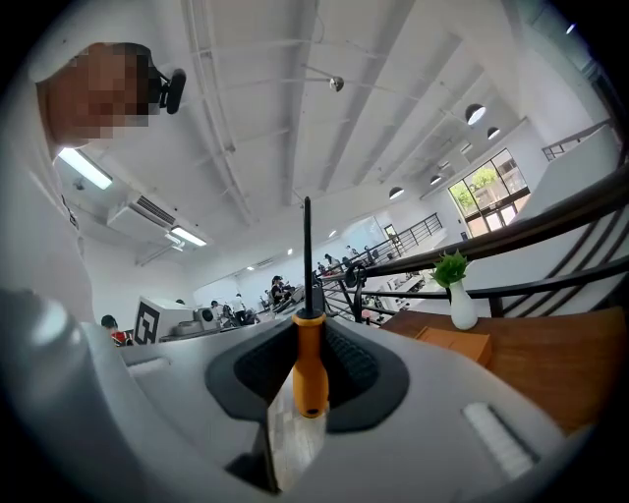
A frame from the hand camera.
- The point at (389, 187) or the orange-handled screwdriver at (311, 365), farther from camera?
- The point at (389, 187).
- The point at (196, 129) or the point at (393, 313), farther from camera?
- The point at (196, 129).
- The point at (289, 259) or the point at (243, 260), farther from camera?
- The point at (289, 259).
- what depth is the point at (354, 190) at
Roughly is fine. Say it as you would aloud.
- Five hundred twenty-eight centimetres.
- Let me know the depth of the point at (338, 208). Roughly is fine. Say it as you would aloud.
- Five hundred fifteen centimetres.
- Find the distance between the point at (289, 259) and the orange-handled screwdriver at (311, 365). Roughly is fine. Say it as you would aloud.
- Five hundred thirty-six centimetres.
